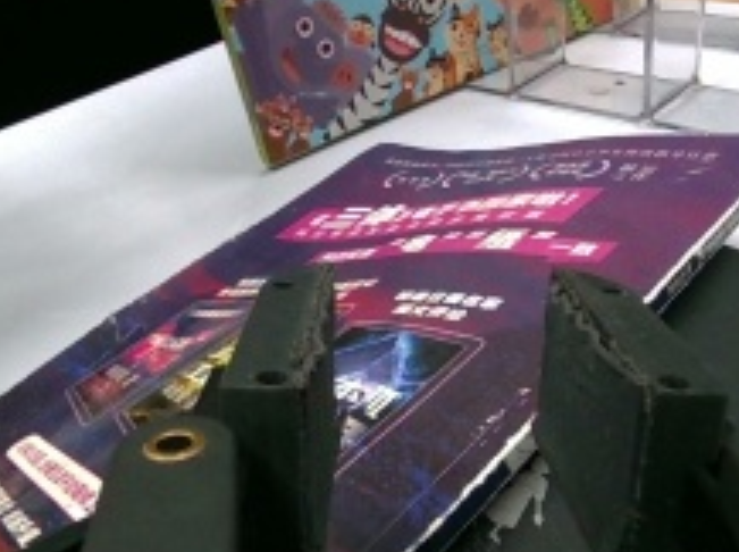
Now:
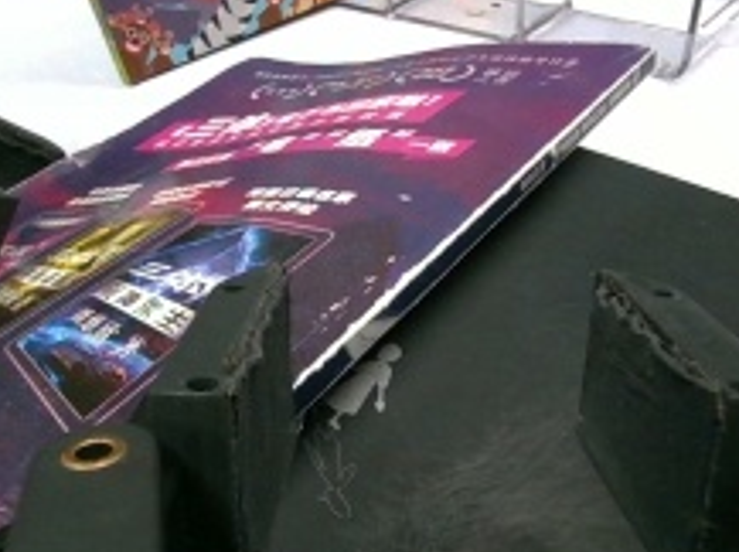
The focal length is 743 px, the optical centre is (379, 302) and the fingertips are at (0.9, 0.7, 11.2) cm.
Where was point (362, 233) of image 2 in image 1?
[512, 341]
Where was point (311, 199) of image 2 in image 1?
[459, 304]
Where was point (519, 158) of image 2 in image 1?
[665, 262]
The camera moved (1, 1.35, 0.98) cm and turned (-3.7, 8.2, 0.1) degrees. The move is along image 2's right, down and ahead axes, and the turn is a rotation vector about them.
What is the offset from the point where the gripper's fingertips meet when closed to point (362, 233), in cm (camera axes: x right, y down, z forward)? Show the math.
Match in image 1: (512, 341)
Lens distortion: small
Without the rotation = (512, 341) rotated by (3.7, -8.2, -0.1) degrees = (404, 293)
Disparity in y = 293 − 233 = 60 px
Pixels from centre = 293 − 302 = -9 px
Depth = (focal length × move down − pixels from centre × move ahead) ÷ disparity = (743 × 1.35 − (-9) × 0.98) ÷ 60 = (1003.05 − (-8.82)) ÷ 60 = 1011.87 ÷ 60 = 16.9 cm
Right of the camera = (x − centre x) × depth ÷ focal length = (362 − 379) × 16.9 ÷ 743 = -0.4 cm
Down from the camera = (y − centre y) × depth ÷ focal length = (233 − 302) × 16.9 ÷ 743 = -1.6 cm
Offset = (right, down, depth) − fingertips = (-0.4, -1.6, 16.9) − (0.9, 0.7, 11.2) = (-1.3, -2.3, 5.7) cm
Between the fingers? no
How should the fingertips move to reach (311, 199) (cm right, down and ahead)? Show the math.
Match in image 1: (459, 304)
Lens distortion: small
Without the rotation = (459, 304) rotated by (3.7, -8.2, -0.1) degrees = (352, 256)
Disparity in y = 256 − 199 = 57 px
Pixels from centre = 256 − 302 = -46 px
Depth = (focal length × move down − pixels from centre × move ahead) ÷ disparity = (743 × 1.35 − (-46) × 0.98) ÷ 57 = (1003.05 − (-45.08)) ÷ 57 = 1048.13 ÷ 57 = 18.4 cm
Right of the camera = (x − centre x) × depth ÷ focal length = (311 − 379) × 18.4 ÷ 743 = -1.7 cm
Down from the camera = (y − centre y) × depth ÷ focal length = (199 − 302) × 18.4 ÷ 743 = -2.6 cm
Offset = (right, down, depth) − fingertips = (-1.7, -2.6, 18.4) − (0.9, 0.7, 11.2) = (-2.6, -3.3, 7.2) cm
Between the fingers? no
